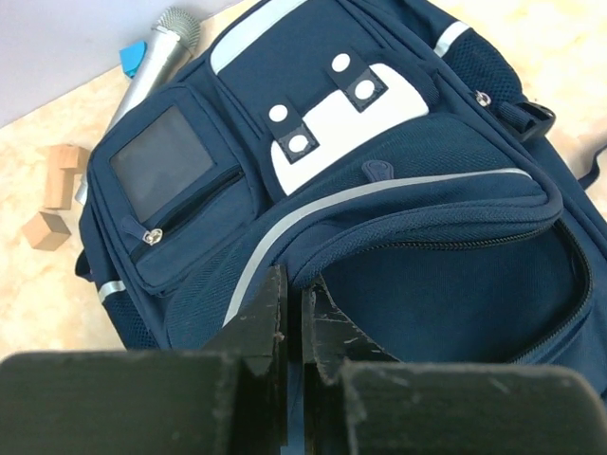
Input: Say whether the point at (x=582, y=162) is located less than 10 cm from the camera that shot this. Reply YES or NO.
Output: NO
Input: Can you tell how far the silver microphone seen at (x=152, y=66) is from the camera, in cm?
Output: 43.3 cm
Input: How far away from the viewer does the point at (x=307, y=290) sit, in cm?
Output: 11.9 cm
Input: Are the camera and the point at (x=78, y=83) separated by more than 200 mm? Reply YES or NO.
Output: YES
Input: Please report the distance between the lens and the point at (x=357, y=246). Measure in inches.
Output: 5.0 in
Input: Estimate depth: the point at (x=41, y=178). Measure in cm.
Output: 48.3 cm
